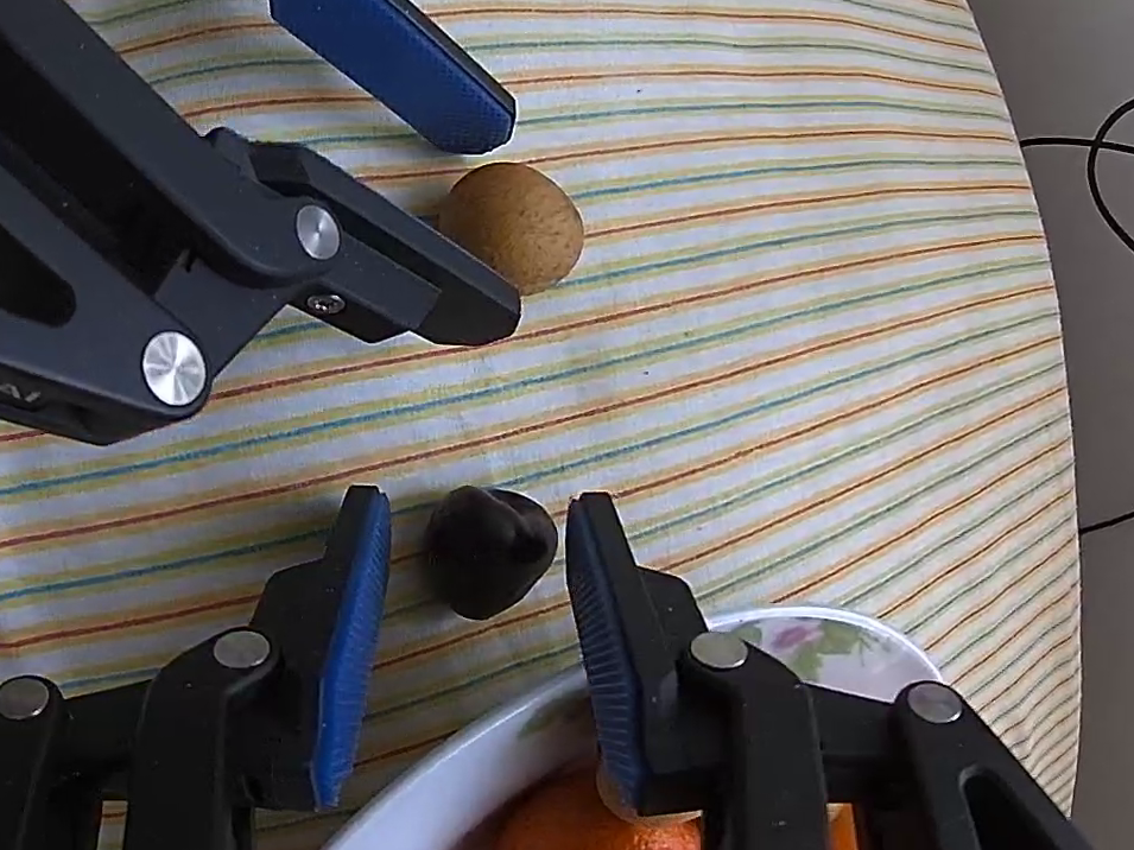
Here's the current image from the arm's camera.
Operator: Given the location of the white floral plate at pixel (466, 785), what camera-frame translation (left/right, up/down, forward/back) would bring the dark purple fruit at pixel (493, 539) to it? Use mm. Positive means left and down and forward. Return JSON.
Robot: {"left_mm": 5, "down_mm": 37, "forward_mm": -19}
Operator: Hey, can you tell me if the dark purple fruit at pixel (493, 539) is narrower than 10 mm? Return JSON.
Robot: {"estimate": false}
